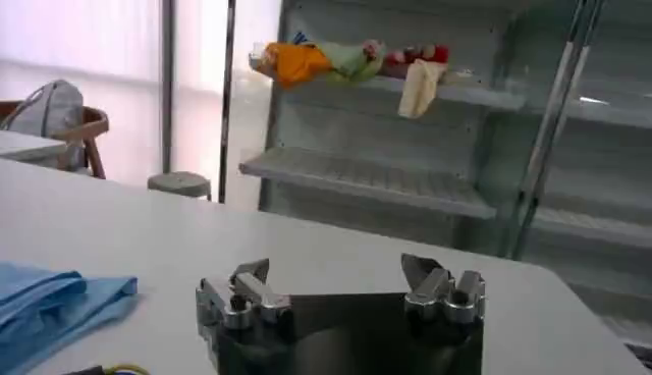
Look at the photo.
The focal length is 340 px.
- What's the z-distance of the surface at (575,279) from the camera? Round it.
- 55 inches
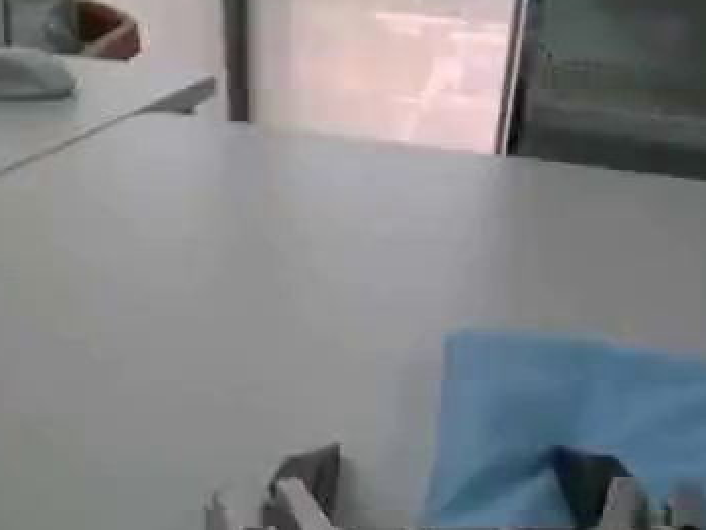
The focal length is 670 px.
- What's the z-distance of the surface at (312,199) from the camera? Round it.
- 17 inches
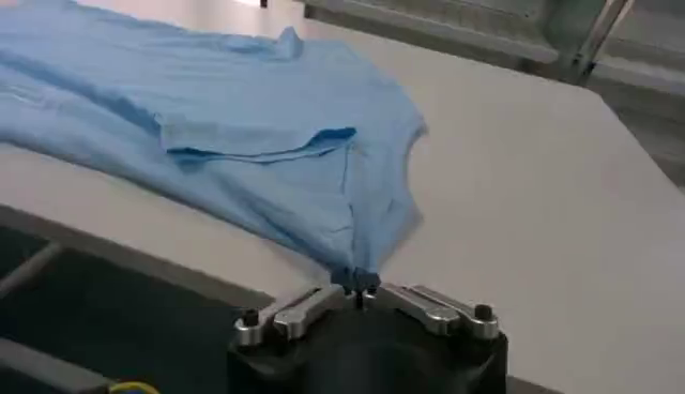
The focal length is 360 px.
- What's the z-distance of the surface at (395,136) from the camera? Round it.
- 15 inches
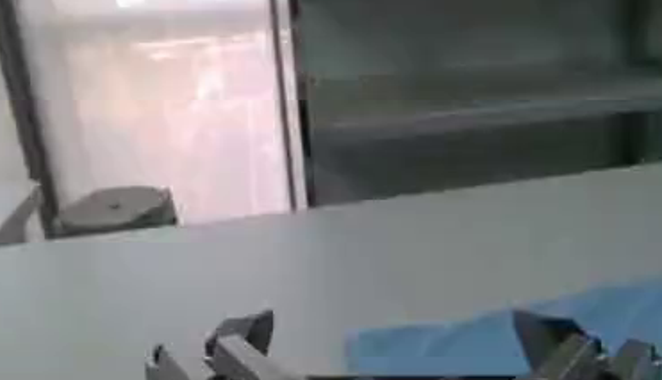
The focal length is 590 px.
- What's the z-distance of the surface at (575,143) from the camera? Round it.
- 63 inches
